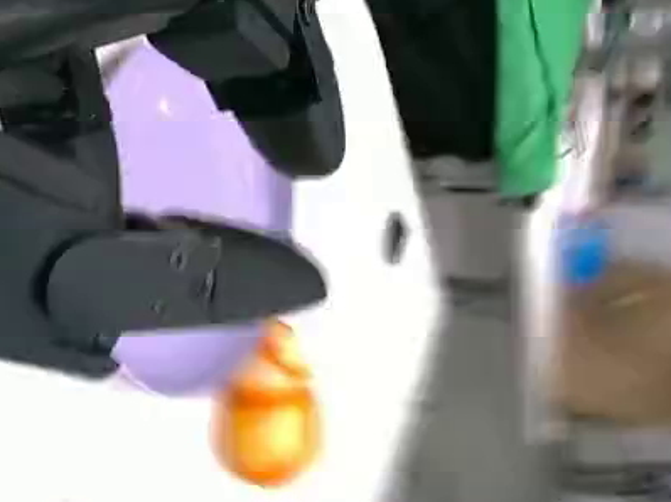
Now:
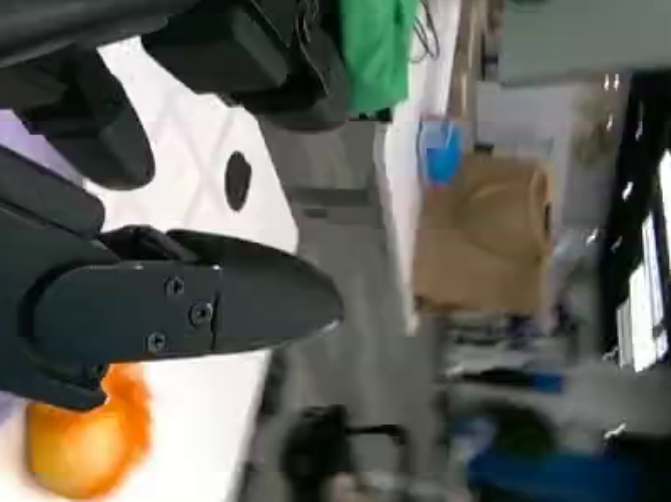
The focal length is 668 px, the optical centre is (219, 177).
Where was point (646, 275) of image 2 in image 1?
out of view
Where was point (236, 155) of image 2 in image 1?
[393, 216]
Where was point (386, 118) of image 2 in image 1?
[529, 203]
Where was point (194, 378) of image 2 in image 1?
[343, 415]
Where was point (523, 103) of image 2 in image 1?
[662, 229]
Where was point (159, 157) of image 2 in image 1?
[335, 197]
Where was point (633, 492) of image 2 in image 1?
out of view
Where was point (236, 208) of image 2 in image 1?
[390, 263]
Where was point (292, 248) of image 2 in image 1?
[433, 317]
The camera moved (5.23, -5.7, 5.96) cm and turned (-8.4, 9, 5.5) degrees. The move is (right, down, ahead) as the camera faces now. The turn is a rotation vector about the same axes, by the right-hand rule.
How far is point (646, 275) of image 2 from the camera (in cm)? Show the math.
In image 1: out of view, so can't triangulate
Depth ≈ 458.0 cm
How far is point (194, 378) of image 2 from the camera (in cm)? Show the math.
In image 1: (343, 415)
Lens distortion: small
Corrected for the turn = (343, 415) rotated by (8.4, -9, -5.5) degrees = (250, 299)
Shift in y = 299 - 378 = -79 px
Pixels from centre = 299 - 177 = 122 px
Depth = (focal length * move down - pixels from centre * move ahead) / shift = (668 * (-5.7) - 122 * 5.96) / (-79) = (-3807.6 - 727.12) / (-79) = -4534.72 / (-79) = 57.4 cm
